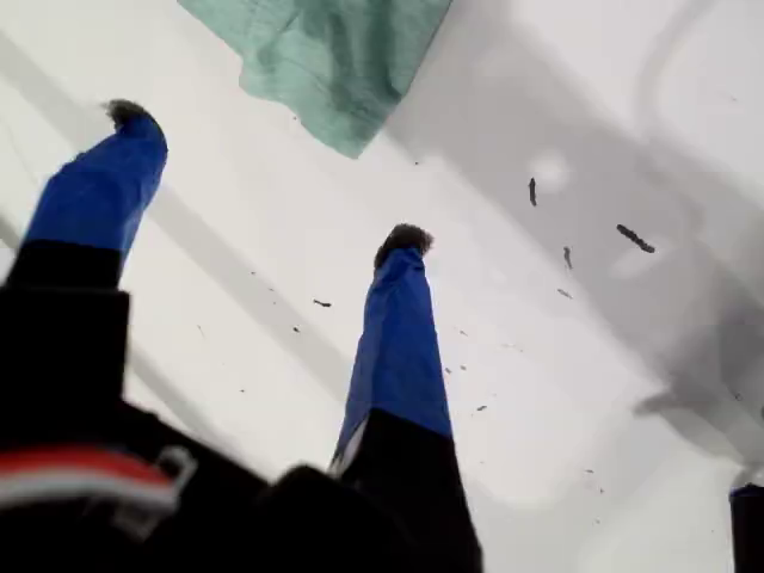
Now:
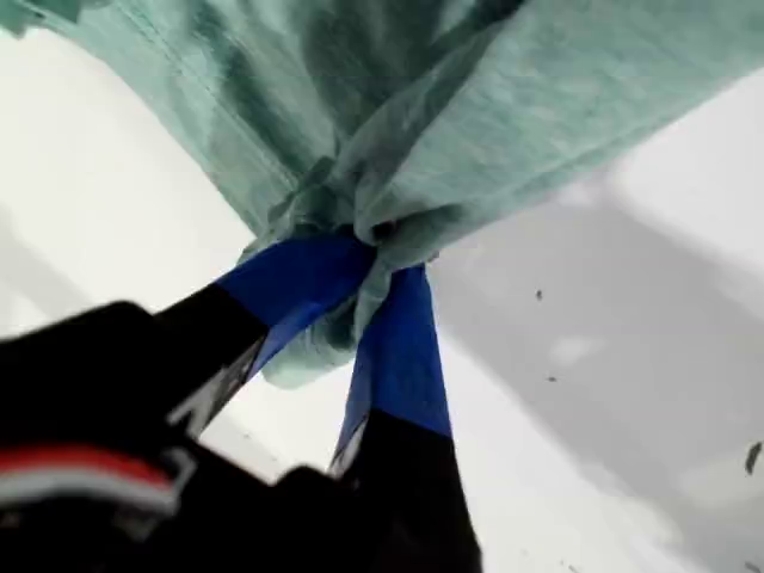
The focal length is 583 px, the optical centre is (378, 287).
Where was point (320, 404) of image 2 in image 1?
[293, 226]
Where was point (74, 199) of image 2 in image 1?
[133, 79]
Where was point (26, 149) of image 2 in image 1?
[106, 45]
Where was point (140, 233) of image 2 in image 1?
[172, 97]
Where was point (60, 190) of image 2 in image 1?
[125, 74]
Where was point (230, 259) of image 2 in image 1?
[228, 107]
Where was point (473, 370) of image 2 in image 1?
[379, 153]
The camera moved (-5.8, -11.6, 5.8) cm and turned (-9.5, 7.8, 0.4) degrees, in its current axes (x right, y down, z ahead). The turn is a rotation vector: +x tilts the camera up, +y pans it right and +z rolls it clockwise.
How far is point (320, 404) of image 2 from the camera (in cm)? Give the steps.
Match in image 1: (293, 226)
Lens distortion: small
With the camera's turn undone = (293, 226) rotated by (9.5, -7.8, -0.4) degrees = (205, 123)
Disparity in y = 123 - 404 = -281 px
Pixels from centre = 123 - 287 = -164 px
Depth = (focal length * move down - pixels from centre * move ahead) / disparity = (583 * (-11.6) - (-164) * 5.8) / (-281) = (-6762.8 - (-951.2)) / (-281) = -5811.6 / (-281) = 20.7 cm
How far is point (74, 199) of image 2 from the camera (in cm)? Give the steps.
Match in image 1: (133, 79)
Lens distortion: small
With the camera's turn undone = (133, 79) rotated by (9.5, -7.8, -0.4) degrees = (6, -57)
Disparity in y = -57 - 199 = -256 px
Pixels from centre = -57 - 287 = -344 px
Depth = (focal length * move down - pixels from centre * move ahead) / disparity = (583 * (-11.6) - (-344) * 5.8) / (-256) = (-6762.8 - (-1995.2)) / (-256) = -4767.6 / (-256) = 18.6 cm
